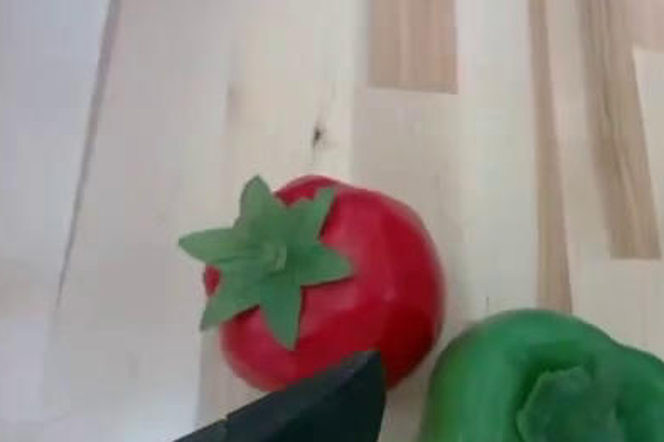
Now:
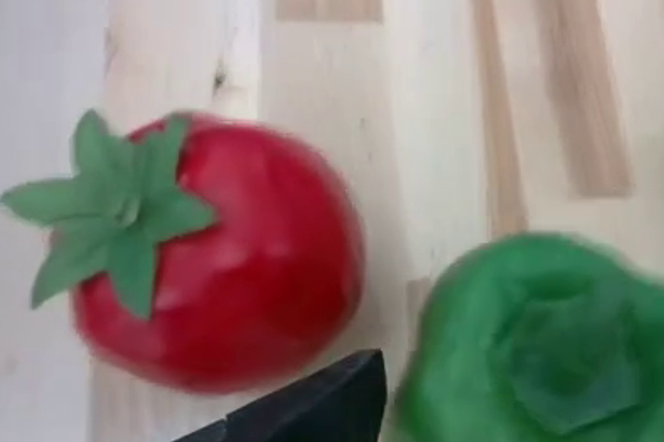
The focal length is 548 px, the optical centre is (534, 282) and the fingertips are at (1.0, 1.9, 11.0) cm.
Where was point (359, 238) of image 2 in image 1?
[443, 287]
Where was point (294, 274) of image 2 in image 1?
[396, 315]
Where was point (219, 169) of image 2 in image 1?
[350, 230]
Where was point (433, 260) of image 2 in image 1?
[488, 306]
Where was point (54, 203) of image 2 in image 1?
[220, 248]
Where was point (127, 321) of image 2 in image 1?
[270, 347]
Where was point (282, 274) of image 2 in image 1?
[389, 315]
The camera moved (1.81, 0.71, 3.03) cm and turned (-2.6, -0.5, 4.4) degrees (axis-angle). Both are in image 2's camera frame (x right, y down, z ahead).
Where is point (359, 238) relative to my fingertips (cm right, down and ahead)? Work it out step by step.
Match in image 1: (443, 287)
Lens distortion: small
With the camera's turn undone = (443, 287) rotated by (2.6, 0.5, -4.4) degrees = (448, 269)
Shift in x = 448 - 359 = 89 px
Pixels from centre = 448 - 534 = -86 px
Depth = (focal length * move right - pixels from centre * move ahead) / shift = (548 * 1.81 - (-86) * 3.03) / 89 = (991.88 - (-260.58)) / 89 = 1252.46 / 89 = 14.1 cm
Right of the camera = (x - centre x) * depth / focal length = (359 - 534) * 14.1 / 548 = -4.5 cm
Down from the camera = (y - centre y) * depth / focal length = (238 - 282) * 14.1 / 548 = -1.1 cm
From the fingertips = (right, down, depth) - fingertips = (-4.5, -1.1, 14.1) - (1.0, 1.9, 11.0) = (-5.5, -3.0, 3.1) cm
Would closing now pinch that exact spot? no
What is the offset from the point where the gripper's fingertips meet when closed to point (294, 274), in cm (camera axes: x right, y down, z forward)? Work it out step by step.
Match in image 1: (396, 315)
Lens distortion: small
With the camera's turn undone = (396, 315) rotated by (2.6, 0.5, -4.4) degrees = (403, 300)
Shift in x = 403 - 294 = 109 px
Pixels from centre = 403 - 534 = -131 px
Depth = (focal length * move right - pixels from centre * move ahead) / shift = (548 * 1.81 - (-131) * 3.03) / 109 = (991.88 - (-396.93)) / 109 = 1388.81 / 109 = 12.7 cm
Right of the camera = (x - centre x) * depth / focal length = (294 - 534) * 12.7 / 548 = -5.6 cm
Down from the camera = (y - centre y) * depth / focal length = (274 - 282) * 12.7 / 548 = -0.2 cm
From the fingertips = (right, down, depth) - fingertips = (-5.6, -0.2, 12.7) - (1.0, 1.9, 11.0) = (-6.6, -2.1, 1.7) cm
Would closing now pinch that exact spot? no
